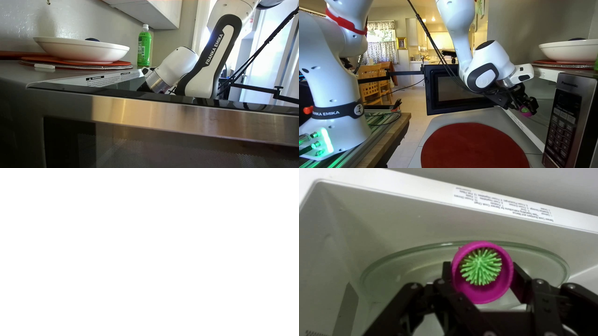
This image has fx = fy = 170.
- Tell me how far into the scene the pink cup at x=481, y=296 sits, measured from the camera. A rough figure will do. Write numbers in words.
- Seventeen centimetres
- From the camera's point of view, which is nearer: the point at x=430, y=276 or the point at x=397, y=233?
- The point at x=397, y=233
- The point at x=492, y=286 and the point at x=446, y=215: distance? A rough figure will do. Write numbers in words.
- Nine centimetres
